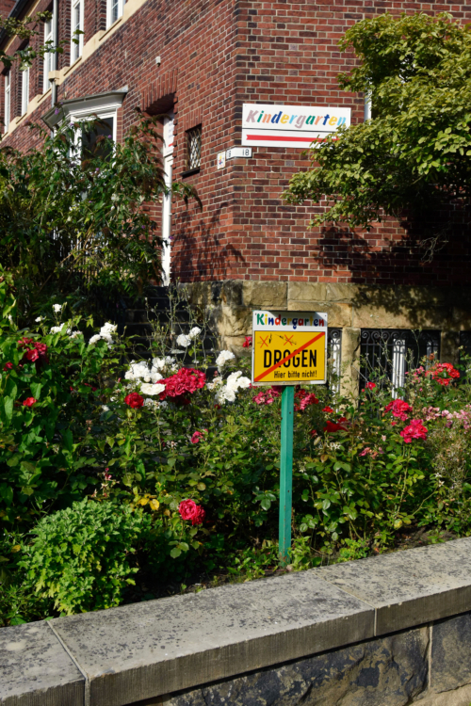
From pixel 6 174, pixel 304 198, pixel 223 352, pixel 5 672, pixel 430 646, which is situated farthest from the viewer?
pixel 304 198

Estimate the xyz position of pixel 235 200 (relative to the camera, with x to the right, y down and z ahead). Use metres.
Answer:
(-0.01, -1.90, 8.45)

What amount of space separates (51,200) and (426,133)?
3.81m

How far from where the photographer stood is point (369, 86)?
731 cm

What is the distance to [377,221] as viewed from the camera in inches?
333

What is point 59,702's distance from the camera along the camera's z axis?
198cm

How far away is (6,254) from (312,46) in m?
4.58

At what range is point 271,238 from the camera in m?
8.45

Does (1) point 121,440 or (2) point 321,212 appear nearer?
(1) point 121,440

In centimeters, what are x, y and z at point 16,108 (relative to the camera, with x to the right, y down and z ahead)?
(-702, -783, 2166)

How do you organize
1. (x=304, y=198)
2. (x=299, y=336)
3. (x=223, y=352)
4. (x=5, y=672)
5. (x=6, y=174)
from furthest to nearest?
1. (x=304, y=198)
2. (x=6, y=174)
3. (x=223, y=352)
4. (x=299, y=336)
5. (x=5, y=672)

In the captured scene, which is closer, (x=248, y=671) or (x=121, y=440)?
(x=248, y=671)

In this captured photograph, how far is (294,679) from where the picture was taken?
2395 mm

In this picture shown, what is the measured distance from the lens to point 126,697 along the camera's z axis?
2080mm

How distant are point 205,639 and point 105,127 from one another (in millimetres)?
7058

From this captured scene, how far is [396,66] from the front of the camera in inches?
285

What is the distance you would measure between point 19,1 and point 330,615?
833 inches

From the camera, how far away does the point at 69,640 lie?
7.36 ft

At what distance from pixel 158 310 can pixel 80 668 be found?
21.9 ft

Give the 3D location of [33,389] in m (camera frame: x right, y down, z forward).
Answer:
(-0.89, 0.16, 2.97)

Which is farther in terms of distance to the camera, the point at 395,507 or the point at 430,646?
the point at 395,507

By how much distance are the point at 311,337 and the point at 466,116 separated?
11.9ft

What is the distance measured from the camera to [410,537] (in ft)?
12.4
